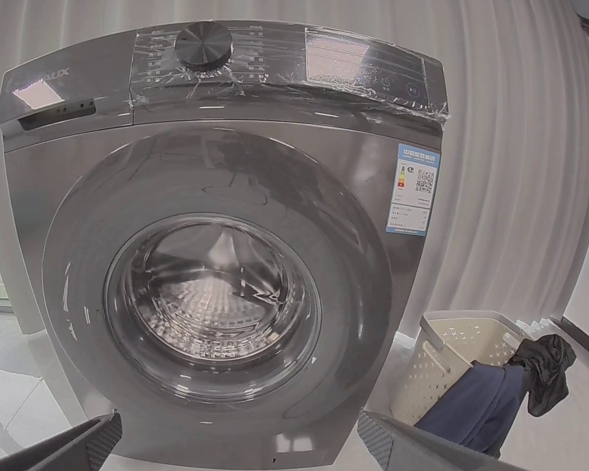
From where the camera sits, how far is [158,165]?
0.238 m

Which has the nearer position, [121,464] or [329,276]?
[329,276]

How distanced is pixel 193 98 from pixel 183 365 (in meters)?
0.409

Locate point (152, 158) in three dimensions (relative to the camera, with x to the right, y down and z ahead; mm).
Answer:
(-141, -85, 235)

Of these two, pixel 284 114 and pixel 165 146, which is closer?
pixel 165 146

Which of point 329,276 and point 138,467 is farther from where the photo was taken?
point 138,467

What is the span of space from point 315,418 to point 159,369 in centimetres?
27.6

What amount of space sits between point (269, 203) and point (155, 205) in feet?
0.413

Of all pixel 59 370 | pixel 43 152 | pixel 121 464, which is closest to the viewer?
pixel 43 152

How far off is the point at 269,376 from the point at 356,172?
12.71 inches

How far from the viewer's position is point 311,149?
0.948ft

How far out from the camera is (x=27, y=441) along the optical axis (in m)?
0.288

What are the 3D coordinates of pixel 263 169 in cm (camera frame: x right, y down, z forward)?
(-3.1, -6.9, 26.4)

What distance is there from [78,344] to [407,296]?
0.496 meters

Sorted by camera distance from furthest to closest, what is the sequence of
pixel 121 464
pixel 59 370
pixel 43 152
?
1. pixel 59 370
2. pixel 121 464
3. pixel 43 152

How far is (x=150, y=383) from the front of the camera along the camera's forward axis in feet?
1.057

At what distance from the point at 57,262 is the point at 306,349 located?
363 millimetres

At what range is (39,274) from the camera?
0.252 m

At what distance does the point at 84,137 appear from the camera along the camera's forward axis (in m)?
0.230

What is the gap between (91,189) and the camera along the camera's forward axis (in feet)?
0.735

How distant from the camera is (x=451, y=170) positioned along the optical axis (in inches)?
38.03

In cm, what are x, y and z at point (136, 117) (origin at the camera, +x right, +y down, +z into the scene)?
(-16.5, -14.1, 23.9)

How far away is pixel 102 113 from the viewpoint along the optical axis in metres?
0.228
